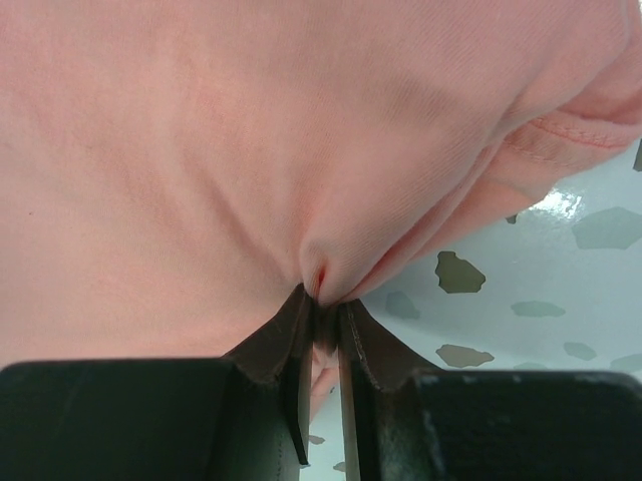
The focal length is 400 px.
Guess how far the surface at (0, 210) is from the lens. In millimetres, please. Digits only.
143
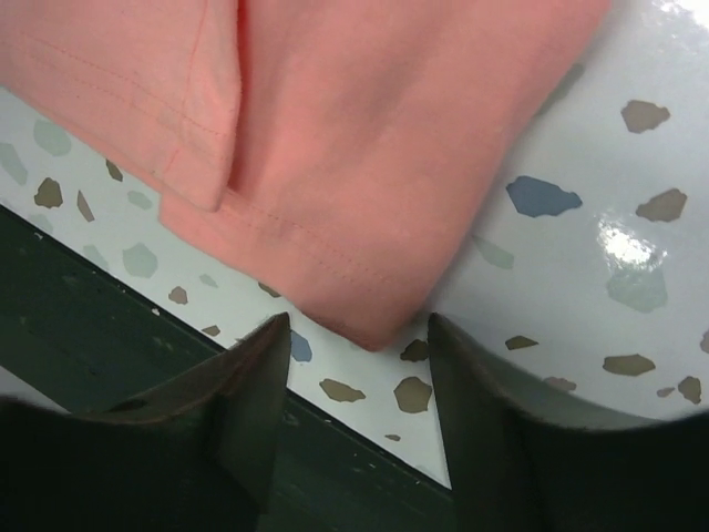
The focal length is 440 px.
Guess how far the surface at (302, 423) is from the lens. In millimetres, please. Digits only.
192
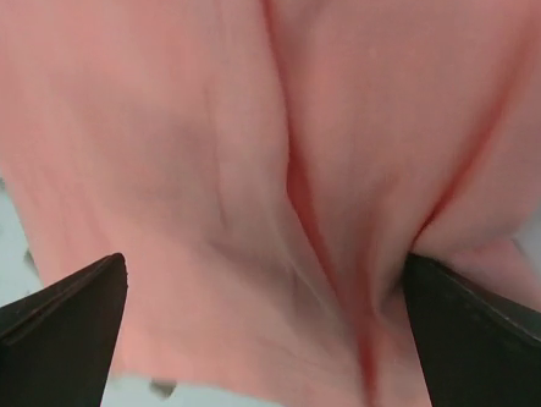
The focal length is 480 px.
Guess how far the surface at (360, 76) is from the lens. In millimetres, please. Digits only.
127
